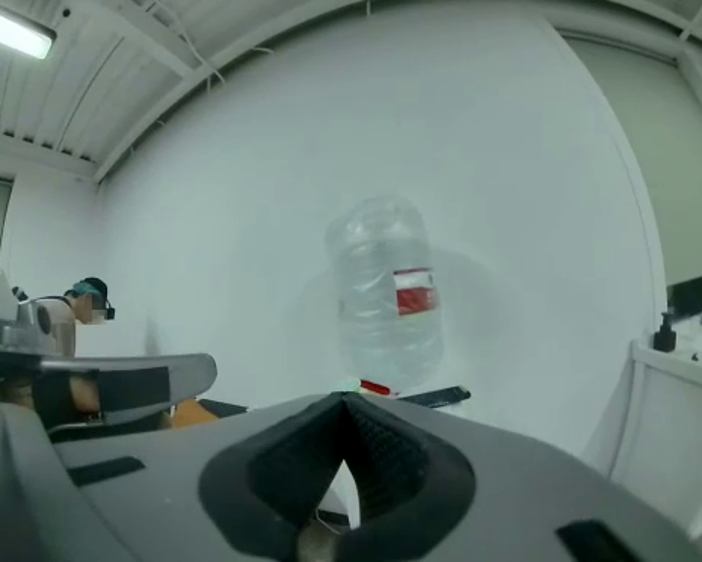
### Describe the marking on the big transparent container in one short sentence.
It has a small label that is white on top and red below.

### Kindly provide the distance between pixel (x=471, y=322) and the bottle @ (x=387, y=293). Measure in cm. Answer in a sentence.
I'd say 38.4 cm.

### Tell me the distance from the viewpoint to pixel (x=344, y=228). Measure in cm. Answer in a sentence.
It's roughly 53.6 cm from the lens.

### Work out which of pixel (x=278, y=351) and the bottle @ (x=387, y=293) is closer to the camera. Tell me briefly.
Closer: the bottle @ (x=387, y=293)

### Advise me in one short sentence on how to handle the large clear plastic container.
Grip it gently around the body, since its thin plastic could dent or crumple if squeezed hard.

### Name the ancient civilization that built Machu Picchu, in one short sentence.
Machu Picchu was built by the Inca.

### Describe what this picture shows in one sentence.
A wide-angle view past a grey and black gripper shows a large clear plastic bottle with a red and white label in front of a plain white wall, with a person wearing headgear off to the left.

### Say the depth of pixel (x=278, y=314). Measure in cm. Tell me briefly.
91.1 cm.

